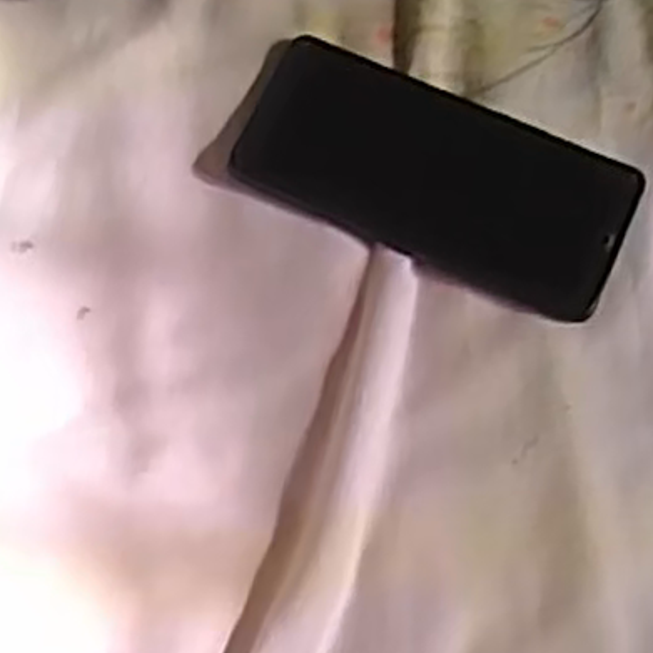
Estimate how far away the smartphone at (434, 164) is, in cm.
47.6
